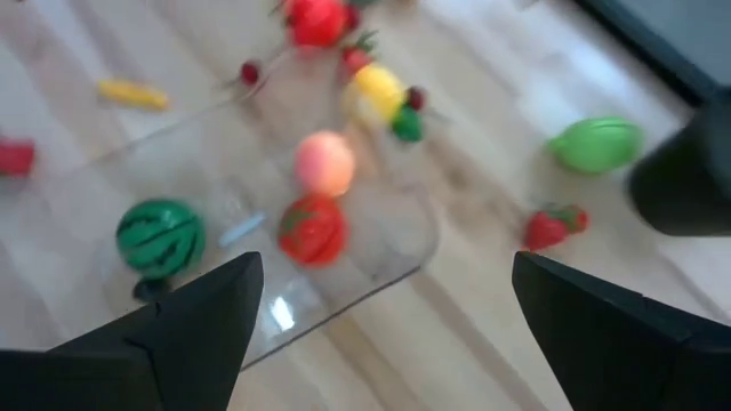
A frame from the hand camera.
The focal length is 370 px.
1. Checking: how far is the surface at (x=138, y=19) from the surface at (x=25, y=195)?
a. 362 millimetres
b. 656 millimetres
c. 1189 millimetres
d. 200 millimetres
d.
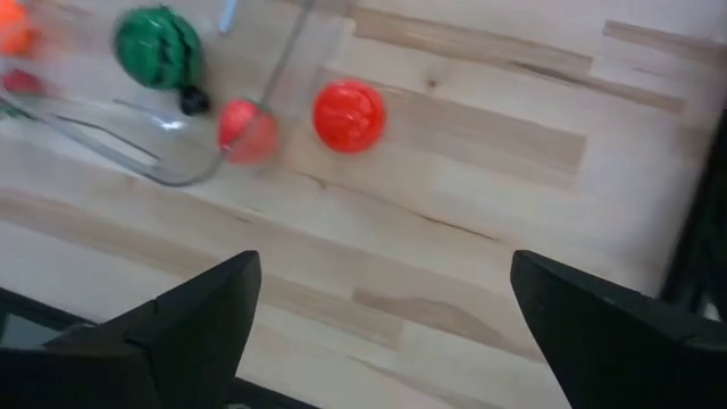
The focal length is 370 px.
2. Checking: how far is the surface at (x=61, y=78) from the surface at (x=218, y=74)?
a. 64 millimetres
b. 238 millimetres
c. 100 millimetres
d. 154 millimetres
d.
